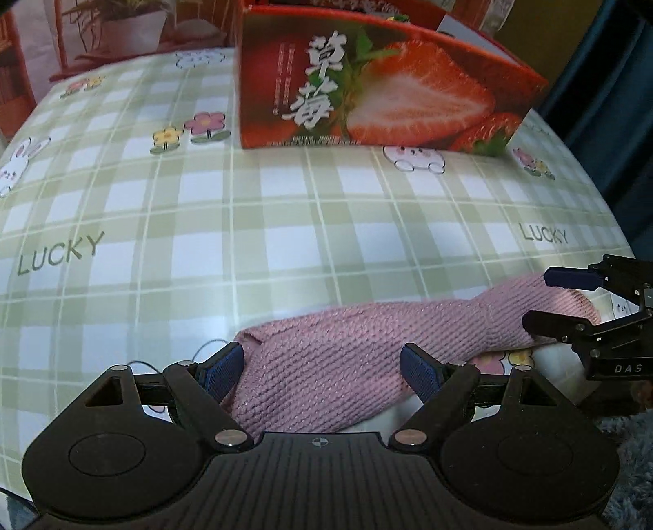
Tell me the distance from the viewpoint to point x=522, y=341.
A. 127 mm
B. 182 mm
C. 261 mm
B.
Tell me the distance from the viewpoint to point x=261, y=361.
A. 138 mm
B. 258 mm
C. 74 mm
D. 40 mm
A.
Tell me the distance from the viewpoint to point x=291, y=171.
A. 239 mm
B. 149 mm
A.
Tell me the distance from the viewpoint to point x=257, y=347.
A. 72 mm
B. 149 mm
B.
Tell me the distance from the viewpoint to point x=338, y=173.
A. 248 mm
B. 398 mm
A.
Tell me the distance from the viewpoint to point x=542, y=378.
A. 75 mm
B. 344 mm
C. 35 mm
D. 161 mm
A.
